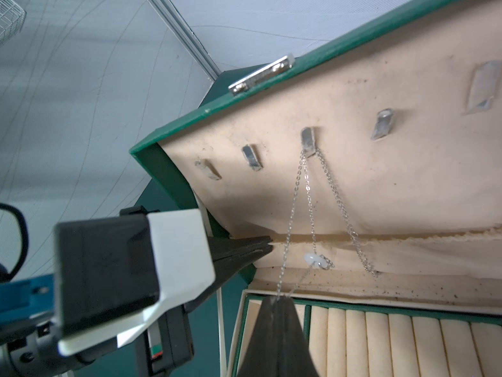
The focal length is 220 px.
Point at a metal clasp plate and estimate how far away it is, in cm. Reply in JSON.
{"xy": [280, 66], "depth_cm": 9.4}
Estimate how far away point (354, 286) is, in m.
0.189
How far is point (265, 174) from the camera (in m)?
0.153
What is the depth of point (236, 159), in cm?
15.1
